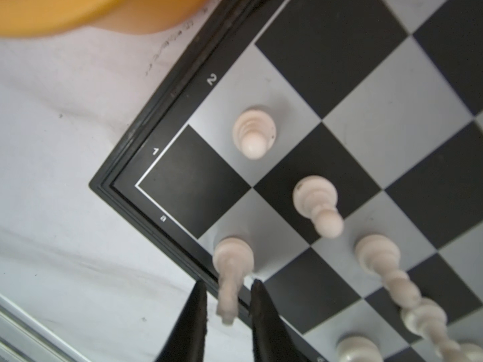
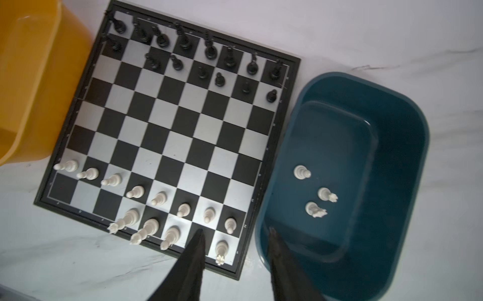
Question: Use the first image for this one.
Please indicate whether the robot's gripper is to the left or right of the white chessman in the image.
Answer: Left

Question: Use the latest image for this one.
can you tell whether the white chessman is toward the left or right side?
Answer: Left

